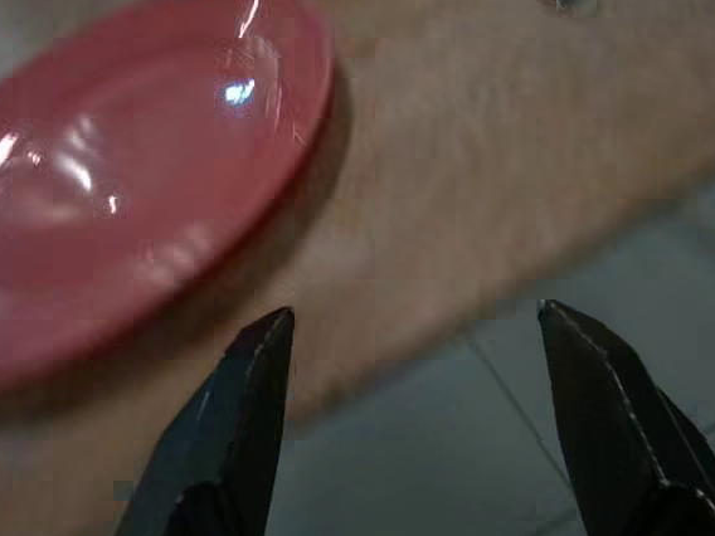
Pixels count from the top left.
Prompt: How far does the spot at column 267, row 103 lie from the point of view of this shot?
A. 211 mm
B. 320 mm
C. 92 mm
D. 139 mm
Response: A.

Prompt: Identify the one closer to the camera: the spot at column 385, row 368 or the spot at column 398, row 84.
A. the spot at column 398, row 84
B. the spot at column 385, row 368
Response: B.

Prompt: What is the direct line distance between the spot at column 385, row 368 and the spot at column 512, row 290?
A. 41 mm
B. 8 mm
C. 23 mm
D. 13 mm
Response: A.

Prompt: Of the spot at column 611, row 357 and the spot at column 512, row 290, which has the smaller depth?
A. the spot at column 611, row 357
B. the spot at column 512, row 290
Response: A.

